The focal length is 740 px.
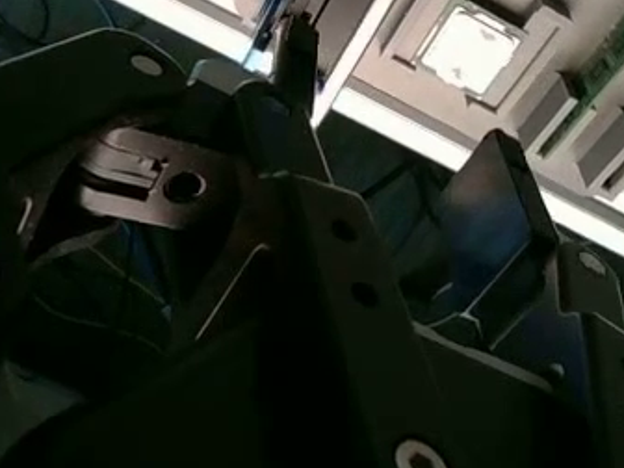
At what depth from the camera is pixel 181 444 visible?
0.220ft

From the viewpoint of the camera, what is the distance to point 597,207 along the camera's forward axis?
15.02 inches

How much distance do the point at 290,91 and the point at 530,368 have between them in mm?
59

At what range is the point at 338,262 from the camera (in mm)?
84

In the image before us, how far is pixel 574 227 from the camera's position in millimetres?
386

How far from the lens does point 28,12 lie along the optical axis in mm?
1182

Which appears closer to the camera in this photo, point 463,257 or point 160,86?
point 160,86

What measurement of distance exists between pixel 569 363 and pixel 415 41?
24.1 cm

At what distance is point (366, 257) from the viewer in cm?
8.8

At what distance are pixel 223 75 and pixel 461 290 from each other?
57mm

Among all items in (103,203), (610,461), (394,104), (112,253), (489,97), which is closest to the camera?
(610,461)

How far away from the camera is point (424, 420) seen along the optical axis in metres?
0.071

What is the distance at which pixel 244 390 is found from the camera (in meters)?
0.075

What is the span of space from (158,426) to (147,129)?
1.90 inches

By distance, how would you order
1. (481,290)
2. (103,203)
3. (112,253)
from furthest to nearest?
(112,253), (481,290), (103,203)

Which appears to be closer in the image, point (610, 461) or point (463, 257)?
point (610, 461)

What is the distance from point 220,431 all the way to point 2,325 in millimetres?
22

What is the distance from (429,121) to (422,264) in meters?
1.095

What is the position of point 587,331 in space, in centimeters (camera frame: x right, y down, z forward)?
(3.6, 1.3, 9.7)

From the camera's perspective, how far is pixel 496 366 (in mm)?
94

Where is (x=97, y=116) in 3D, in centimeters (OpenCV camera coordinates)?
(-2.7, -1.5, 9.3)

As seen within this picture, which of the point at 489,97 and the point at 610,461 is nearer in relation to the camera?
the point at 610,461

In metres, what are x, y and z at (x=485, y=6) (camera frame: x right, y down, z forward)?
(0.075, -0.099, 0.310)
